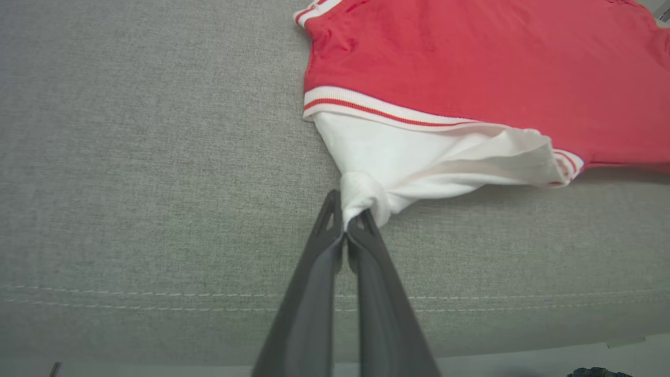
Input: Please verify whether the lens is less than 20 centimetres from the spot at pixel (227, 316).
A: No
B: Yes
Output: B: Yes
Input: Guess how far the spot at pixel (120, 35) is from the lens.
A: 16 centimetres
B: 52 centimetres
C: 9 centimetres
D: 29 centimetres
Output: A: 16 centimetres
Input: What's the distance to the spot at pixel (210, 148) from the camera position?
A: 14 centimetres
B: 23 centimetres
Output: A: 14 centimetres
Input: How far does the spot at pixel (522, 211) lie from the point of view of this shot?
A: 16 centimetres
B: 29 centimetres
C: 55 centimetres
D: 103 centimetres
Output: A: 16 centimetres
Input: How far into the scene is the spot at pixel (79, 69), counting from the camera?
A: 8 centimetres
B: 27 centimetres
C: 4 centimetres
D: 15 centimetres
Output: D: 15 centimetres
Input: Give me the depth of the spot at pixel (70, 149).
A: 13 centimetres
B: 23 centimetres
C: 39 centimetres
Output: A: 13 centimetres
